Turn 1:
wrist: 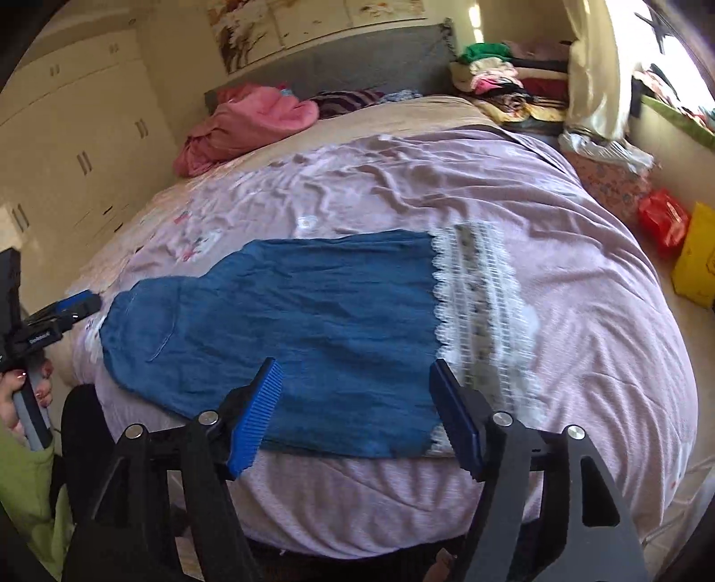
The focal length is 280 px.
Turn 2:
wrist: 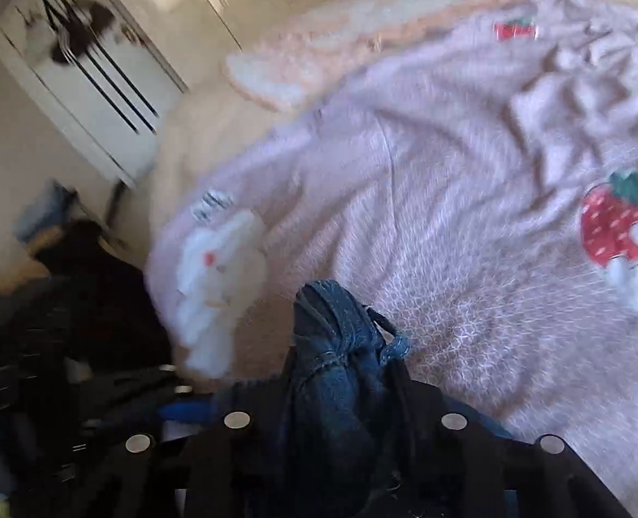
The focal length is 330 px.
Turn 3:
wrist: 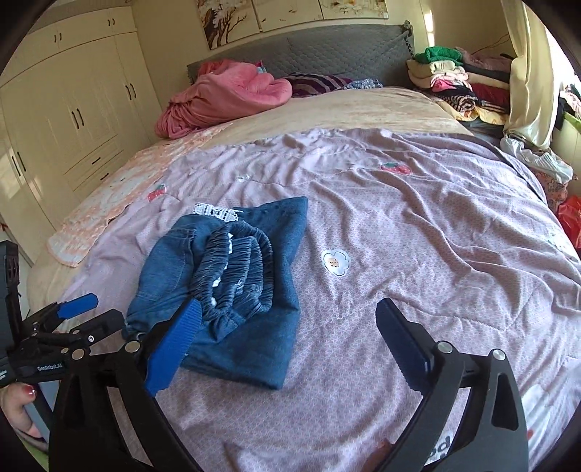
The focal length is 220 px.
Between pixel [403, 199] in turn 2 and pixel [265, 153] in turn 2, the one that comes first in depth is pixel [403, 199] in turn 2.
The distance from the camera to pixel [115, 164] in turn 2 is 2356 mm.
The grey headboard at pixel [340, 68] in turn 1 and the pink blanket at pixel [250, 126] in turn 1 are 1020 mm apart.
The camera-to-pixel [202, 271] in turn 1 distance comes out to 374 mm.
